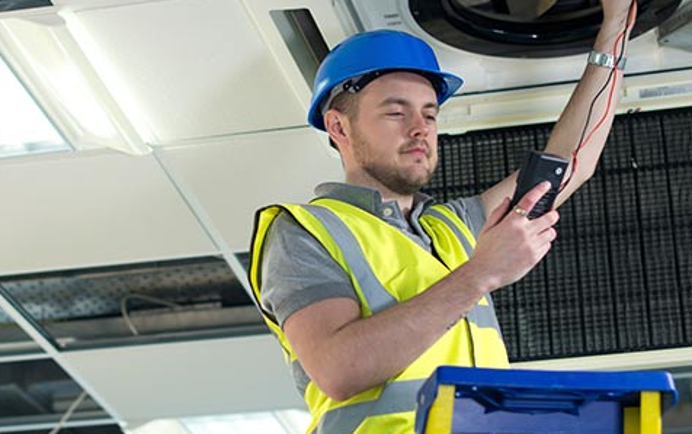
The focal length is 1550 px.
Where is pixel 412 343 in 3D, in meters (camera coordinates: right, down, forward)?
(0.09, 0.18, 2.21)

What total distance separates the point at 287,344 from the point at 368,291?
0.51 ft

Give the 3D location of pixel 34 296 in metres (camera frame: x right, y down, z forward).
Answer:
(-0.94, 0.24, 4.61)

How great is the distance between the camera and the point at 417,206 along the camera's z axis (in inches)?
106

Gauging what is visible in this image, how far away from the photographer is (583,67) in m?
3.24

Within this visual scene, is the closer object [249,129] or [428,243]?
[428,243]

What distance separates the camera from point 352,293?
7.78 ft

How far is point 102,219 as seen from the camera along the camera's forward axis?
4.13 m

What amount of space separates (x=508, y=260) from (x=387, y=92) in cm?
64

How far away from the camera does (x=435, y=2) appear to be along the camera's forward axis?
3214mm

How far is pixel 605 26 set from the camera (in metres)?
3.03

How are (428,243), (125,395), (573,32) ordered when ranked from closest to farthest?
(428,243)
(573,32)
(125,395)

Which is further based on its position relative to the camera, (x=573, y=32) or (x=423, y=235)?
(x=573, y=32)

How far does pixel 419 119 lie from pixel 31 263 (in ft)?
6.39

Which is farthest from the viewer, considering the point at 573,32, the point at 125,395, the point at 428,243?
the point at 125,395

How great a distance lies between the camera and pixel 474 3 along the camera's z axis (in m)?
3.23

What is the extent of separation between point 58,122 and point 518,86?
3.68 ft

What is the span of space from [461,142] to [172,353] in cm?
177

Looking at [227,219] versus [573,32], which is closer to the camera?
[573,32]

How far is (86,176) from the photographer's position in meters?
3.92

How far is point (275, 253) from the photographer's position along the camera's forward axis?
2.44 metres

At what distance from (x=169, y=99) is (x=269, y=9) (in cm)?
54

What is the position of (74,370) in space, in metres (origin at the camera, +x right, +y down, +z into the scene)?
(-0.87, 0.50, 4.93)
